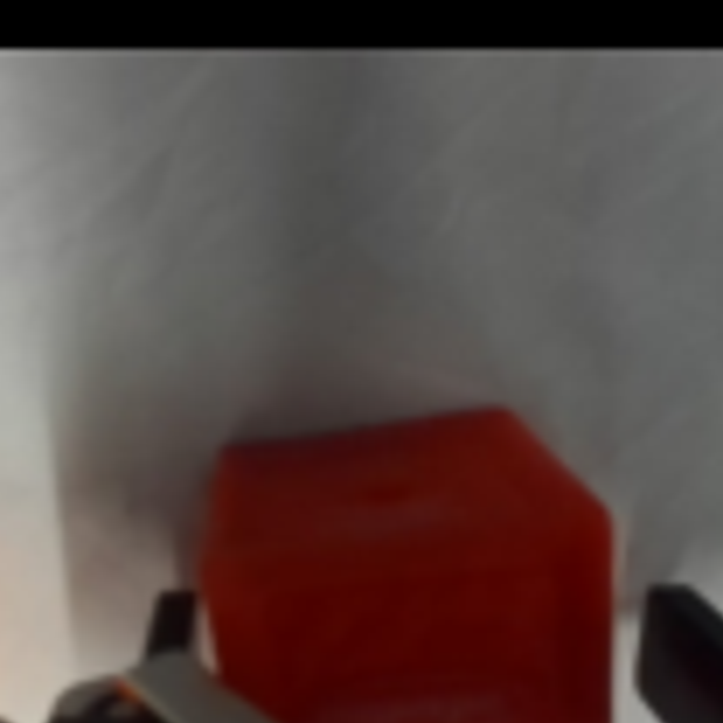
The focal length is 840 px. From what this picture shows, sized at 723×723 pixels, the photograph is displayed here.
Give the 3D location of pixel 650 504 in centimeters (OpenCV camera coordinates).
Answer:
(5.3, 2.7, 16.2)

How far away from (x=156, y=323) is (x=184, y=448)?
0.076ft

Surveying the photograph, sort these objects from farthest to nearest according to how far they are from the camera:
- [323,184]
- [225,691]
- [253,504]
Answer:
[323,184]
[253,504]
[225,691]

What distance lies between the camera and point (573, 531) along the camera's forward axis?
0.112 m

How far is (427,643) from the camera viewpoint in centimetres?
11.1

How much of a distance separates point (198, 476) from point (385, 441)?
0.035 m

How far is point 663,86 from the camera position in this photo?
0.493ft

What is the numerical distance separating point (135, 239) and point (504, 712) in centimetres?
9.6

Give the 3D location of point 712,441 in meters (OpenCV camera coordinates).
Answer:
(0.063, 0.015, 0.161)

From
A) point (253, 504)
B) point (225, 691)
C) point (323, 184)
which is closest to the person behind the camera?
point (225, 691)

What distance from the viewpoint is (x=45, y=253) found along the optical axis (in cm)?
14.4

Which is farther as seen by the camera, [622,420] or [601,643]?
[622,420]

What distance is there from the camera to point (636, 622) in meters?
0.166

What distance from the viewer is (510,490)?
122 millimetres

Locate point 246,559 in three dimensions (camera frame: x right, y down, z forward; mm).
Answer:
(-15, 26, 109)

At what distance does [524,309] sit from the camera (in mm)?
154

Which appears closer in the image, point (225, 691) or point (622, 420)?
point (225, 691)

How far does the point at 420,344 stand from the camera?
0.502 ft

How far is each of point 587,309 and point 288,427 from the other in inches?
2.19

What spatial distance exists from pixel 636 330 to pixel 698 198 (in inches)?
0.90

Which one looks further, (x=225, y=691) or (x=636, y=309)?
(x=636, y=309)

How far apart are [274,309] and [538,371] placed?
0.158 feet

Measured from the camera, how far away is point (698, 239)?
155 mm
